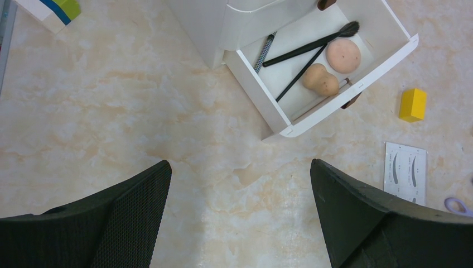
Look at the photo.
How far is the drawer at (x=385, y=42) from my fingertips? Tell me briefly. The drawer at (x=385, y=42) is located 367 mm from the end effector's fingertips.
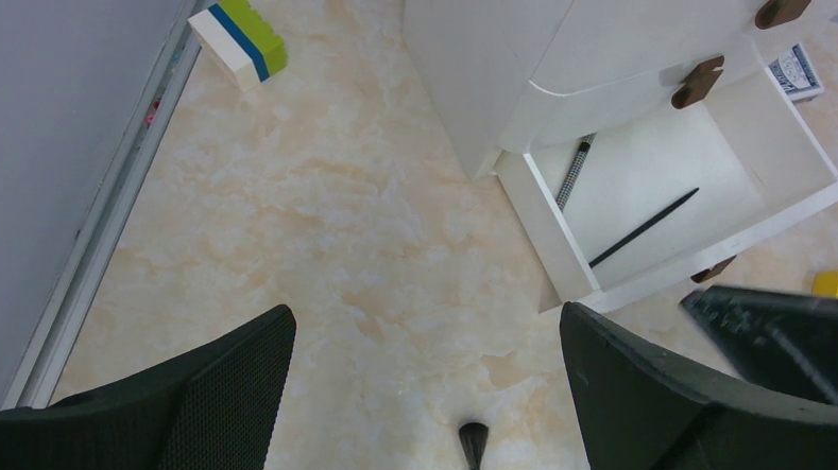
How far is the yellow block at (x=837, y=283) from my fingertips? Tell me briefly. The yellow block at (x=837, y=283) is located 443 mm from the end effector's fingertips.
